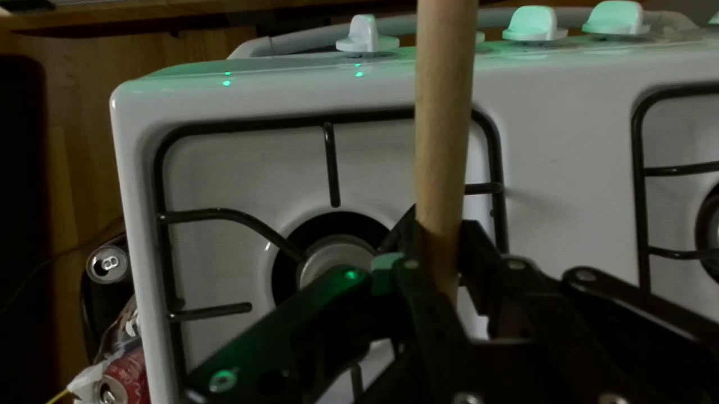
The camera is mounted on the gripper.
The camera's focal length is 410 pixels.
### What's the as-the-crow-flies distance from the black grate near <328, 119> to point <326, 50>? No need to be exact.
They're about 17 cm apart.

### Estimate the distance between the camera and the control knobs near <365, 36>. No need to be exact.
About 31 cm.

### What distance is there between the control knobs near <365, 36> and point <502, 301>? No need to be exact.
Roughly 25 cm.

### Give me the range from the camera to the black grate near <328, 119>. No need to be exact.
Its depth is about 27 cm.

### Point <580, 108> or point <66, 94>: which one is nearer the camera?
It's point <580, 108>.

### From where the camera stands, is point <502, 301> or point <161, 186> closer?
Should be point <502, 301>.

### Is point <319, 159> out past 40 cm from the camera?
no

